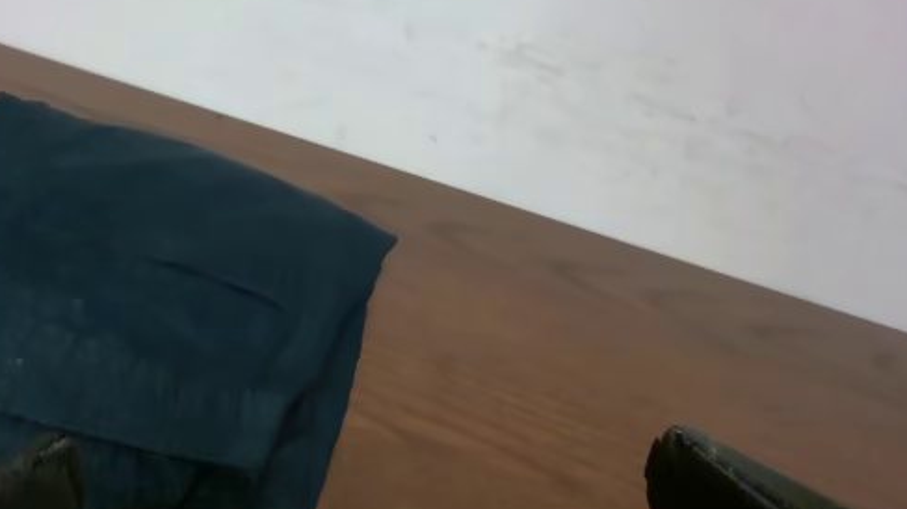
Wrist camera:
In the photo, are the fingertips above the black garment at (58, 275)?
No.
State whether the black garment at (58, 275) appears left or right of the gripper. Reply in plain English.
Relative to my fingers, the black garment at (58, 275) is on my left.
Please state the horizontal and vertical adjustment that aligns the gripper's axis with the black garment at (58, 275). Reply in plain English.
Aligning the claw with the black garment at (58, 275) in the gripper's frame takes 14.4 cm to the left and 6.3 cm down.
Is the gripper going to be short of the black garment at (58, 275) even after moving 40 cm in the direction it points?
no
